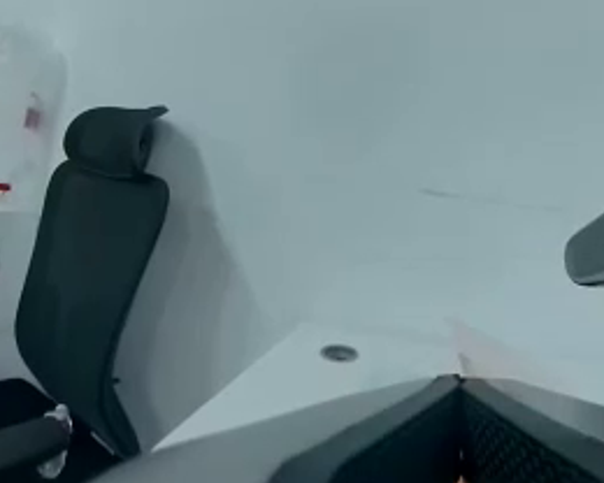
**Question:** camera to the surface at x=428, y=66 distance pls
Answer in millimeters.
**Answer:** 630 millimeters.

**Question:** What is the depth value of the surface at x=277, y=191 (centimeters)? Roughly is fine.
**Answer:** 78 centimeters.

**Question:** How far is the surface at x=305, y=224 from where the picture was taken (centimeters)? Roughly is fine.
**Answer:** 76 centimeters.

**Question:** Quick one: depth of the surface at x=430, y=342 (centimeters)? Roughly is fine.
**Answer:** 68 centimeters.

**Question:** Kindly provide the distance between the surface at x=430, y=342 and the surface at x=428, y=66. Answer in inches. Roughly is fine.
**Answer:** 23 inches.

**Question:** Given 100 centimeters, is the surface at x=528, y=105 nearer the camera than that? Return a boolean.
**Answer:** True

